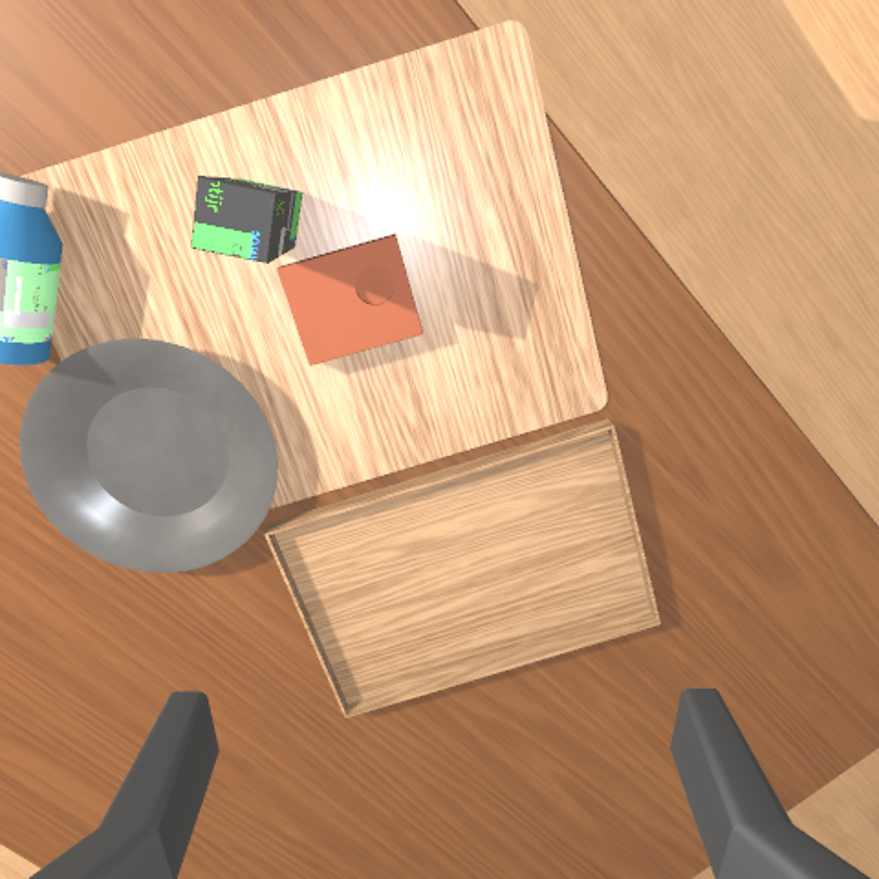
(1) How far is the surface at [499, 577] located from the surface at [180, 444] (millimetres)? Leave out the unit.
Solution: 271
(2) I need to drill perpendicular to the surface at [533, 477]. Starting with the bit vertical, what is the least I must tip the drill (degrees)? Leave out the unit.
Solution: 0
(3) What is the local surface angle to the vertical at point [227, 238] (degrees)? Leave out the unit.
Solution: 90
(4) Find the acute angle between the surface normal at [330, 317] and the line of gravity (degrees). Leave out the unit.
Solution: 0
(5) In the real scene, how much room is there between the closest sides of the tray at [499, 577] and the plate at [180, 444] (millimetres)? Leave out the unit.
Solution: 9
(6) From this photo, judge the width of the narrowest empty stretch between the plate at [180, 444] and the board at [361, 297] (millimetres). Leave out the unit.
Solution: 45
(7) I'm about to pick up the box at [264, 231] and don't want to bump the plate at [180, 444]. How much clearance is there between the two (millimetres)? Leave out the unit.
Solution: 81
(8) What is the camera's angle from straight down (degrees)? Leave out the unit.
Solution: 20
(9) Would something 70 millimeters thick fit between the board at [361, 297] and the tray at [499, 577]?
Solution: Yes.
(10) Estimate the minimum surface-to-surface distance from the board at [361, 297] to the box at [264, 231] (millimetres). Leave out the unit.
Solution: 9
